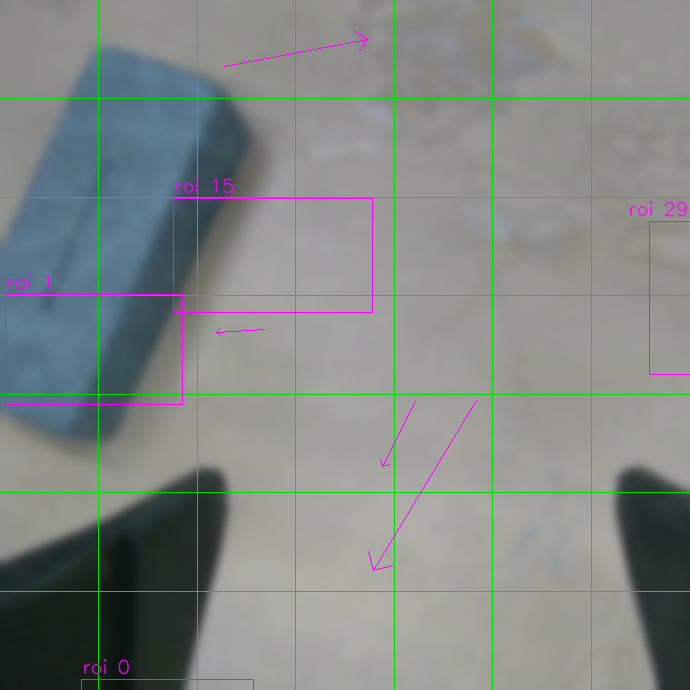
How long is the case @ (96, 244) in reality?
15.8 cm
